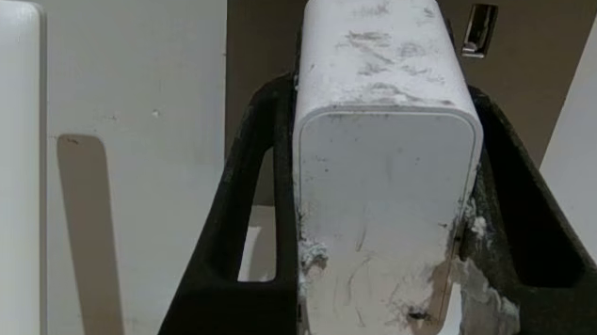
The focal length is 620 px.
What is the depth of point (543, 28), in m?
0.148
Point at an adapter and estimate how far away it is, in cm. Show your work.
Location: (385, 174)
Edge pixels: (293, 167), (477, 167)
Size in pixels = 477 - 293 = 184 px
True size: about 3.0 cm
Depth = focal length * true size / size in pixels = 620 * 3.0 / 184 = 10.1 cm
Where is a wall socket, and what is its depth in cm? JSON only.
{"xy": [542, 23], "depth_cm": 14.7}
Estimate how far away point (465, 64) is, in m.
0.153
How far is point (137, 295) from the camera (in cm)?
20.9
